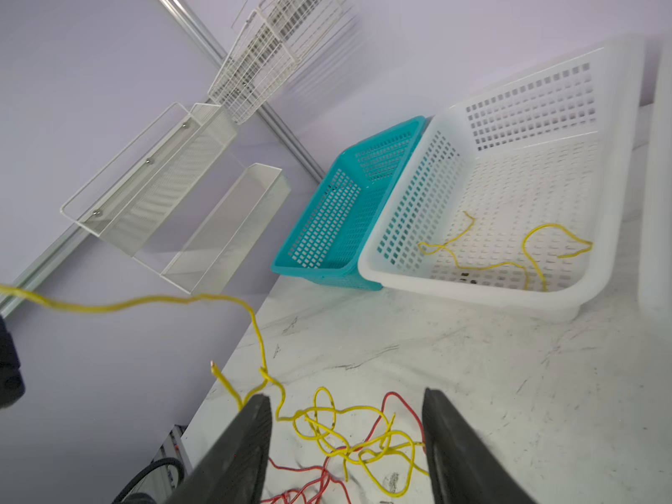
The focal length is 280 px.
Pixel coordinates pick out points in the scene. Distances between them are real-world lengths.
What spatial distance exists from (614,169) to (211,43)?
32.63 inches

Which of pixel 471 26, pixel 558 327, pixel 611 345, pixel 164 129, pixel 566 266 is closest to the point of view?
pixel 611 345

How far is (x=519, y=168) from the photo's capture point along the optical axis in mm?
430

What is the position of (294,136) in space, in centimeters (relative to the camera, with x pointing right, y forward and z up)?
(-12.3, 83.8, 32.3)

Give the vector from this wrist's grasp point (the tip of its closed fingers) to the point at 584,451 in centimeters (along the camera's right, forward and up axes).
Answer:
(20.0, 13.2, -10.4)

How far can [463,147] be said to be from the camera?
505mm

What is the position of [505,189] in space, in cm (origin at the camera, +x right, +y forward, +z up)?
(26.1, 42.5, 9.1)

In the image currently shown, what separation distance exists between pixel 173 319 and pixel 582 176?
31.64 inches

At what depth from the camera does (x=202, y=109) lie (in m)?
0.616

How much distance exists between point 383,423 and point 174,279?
50.7 centimetres

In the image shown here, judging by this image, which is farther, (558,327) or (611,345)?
(558,327)

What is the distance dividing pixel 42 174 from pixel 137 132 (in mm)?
179

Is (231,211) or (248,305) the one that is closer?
(231,211)

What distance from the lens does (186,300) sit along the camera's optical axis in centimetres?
68.5

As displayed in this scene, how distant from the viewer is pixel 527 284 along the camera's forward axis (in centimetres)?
32.5

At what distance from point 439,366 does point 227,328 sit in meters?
0.579

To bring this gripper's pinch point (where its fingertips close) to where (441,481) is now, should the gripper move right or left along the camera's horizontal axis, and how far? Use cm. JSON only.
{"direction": "right", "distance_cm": 2.7}

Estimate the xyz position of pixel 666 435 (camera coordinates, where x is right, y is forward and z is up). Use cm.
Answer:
(24.3, 20.5, -12.6)

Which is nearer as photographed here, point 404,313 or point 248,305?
point 404,313

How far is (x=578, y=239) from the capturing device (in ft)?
1.023

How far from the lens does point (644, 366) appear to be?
23.1 cm

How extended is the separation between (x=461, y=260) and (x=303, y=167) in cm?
61.5

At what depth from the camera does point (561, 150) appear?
1.306 feet

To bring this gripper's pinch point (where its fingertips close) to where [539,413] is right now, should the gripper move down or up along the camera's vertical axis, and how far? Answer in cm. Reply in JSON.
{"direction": "down", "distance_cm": 9.2}

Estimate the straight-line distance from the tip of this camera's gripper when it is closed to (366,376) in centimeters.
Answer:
33.6

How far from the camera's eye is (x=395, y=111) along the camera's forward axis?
1.947 ft

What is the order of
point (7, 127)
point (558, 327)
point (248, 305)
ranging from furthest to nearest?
point (248, 305) > point (7, 127) > point (558, 327)
